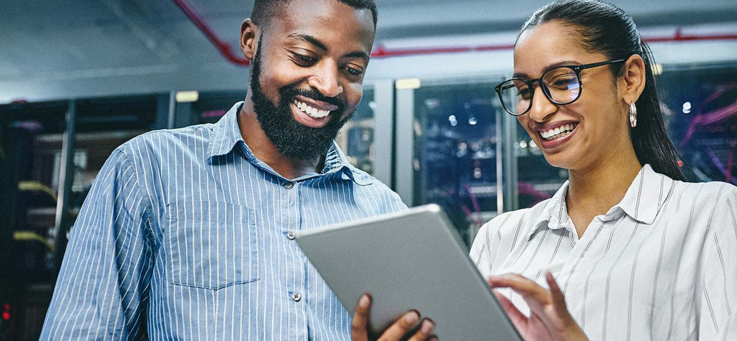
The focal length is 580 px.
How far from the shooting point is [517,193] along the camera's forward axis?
9.90 feet

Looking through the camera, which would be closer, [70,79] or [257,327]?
[257,327]

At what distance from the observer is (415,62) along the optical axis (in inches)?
146

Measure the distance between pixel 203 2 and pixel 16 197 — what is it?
6.31 ft

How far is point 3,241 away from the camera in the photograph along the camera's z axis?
3.76 metres

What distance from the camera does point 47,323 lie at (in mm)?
1041

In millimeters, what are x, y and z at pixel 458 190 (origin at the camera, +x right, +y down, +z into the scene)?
(535, 118, 3428)

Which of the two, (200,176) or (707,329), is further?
(200,176)

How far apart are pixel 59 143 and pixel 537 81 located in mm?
3805

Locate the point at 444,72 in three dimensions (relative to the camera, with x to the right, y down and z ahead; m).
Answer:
(0.47, -0.61, 3.62)

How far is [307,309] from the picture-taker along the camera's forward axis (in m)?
1.11

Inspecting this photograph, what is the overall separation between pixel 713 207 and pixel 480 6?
2.60 meters

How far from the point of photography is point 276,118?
1.25 m

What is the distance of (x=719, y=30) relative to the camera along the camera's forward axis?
336cm

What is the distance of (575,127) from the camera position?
3.35 ft

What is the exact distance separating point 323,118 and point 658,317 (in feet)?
2.45

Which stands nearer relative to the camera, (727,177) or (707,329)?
(707,329)

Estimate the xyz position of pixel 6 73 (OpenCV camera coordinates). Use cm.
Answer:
(-271, -72, 433)

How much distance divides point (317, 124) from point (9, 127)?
3.49m

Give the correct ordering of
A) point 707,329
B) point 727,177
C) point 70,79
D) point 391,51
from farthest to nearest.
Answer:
point 70,79
point 391,51
point 727,177
point 707,329

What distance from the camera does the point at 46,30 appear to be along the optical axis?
12.1ft

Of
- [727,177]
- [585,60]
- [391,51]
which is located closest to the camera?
[585,60]

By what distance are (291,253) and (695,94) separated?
109 inches
